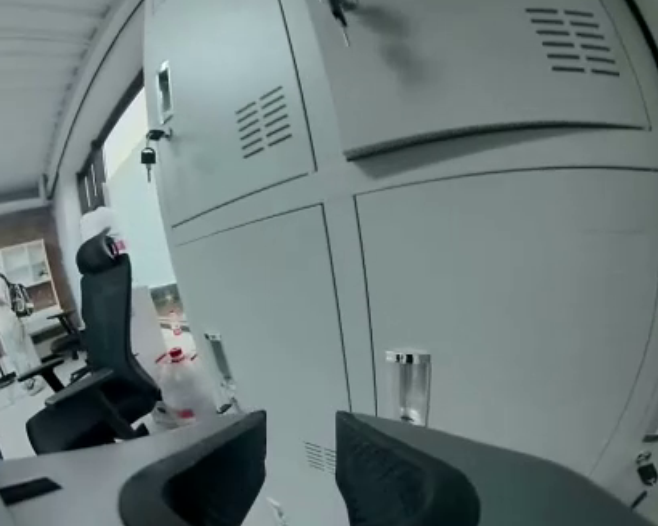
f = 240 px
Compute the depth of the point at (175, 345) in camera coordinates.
It's about 138.3 centimetres away.

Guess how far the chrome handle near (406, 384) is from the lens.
Its depth is about 21.9 centimetres.

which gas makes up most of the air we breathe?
nitrogen

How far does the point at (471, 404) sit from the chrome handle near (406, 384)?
6.6 centimetres

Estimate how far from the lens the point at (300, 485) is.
Around 32.8 centimetres.

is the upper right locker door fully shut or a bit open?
a bit open

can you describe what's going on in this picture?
a gripper with two dark fingers is in front of a bank of pale grey metal lockers with vents, handles and keys. off to the left there's a black office chair with a headrest, a plastic bag with some red in it and shelves further back. it looks like an office or workshop space.

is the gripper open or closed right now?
it's open, with a gap between the two fingers.

